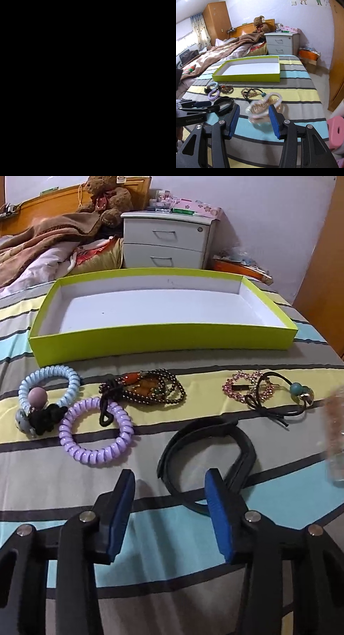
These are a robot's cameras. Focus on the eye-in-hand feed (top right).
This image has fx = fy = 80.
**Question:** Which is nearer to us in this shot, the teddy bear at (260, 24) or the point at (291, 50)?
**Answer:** the point at (291, 50)

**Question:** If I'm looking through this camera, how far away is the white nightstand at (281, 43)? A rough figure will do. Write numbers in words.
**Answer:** ninety-one centimetres

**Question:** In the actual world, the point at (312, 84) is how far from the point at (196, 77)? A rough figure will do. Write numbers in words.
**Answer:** eighty centimetres

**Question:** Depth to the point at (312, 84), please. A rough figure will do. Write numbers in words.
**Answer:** twenty-two centimetres

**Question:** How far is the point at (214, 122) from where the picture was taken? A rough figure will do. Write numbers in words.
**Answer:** sixteen centimetres

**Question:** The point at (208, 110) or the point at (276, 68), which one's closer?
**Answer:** the point at (208, 110)

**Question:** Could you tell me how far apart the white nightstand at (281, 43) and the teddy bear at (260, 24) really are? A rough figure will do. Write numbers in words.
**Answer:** fifty-three centimetres

